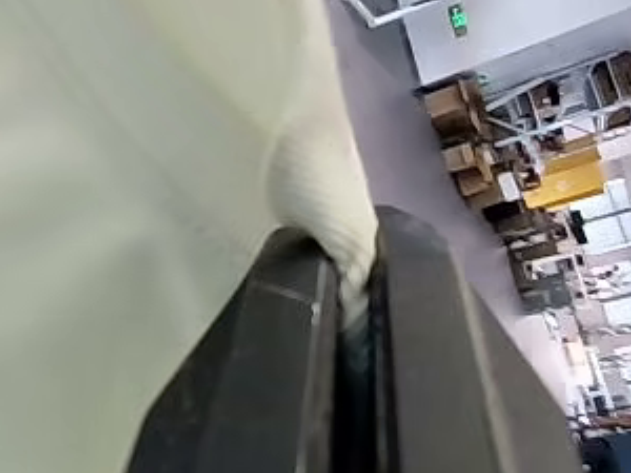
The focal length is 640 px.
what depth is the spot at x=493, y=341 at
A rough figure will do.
0.07 meters
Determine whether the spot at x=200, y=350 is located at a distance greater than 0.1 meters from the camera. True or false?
false
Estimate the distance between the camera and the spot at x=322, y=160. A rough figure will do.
0.08 meters
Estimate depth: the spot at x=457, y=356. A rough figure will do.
0.06 meters
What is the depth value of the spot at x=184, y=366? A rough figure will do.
0.07 meters
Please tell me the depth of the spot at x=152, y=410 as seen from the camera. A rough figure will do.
0.07 meters
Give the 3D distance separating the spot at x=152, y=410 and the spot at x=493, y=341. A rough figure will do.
0.04 meters
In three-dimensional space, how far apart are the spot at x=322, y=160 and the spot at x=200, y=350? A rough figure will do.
0.03 meters
